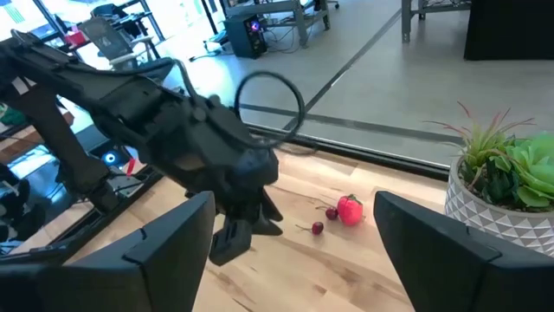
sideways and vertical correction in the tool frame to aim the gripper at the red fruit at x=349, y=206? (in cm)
11.4 centimetres right, 19.5 centimetres down
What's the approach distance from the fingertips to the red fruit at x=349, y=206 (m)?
0.320 metres
